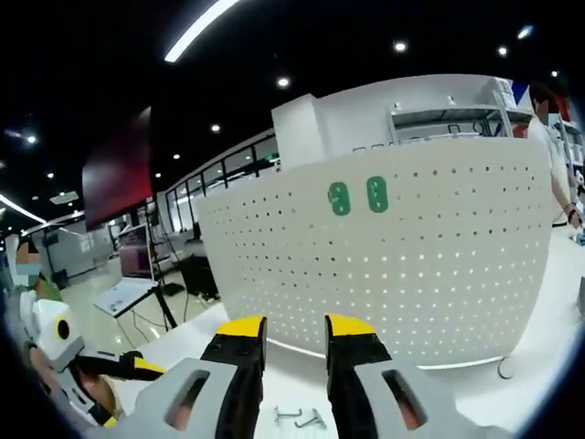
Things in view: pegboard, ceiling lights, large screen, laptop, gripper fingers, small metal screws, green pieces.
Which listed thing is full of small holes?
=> Pegboard
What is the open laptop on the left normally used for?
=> It is used for computing tasks such as running software or typing.
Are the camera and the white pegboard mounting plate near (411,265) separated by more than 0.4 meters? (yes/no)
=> No
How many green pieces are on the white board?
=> Two green pieces
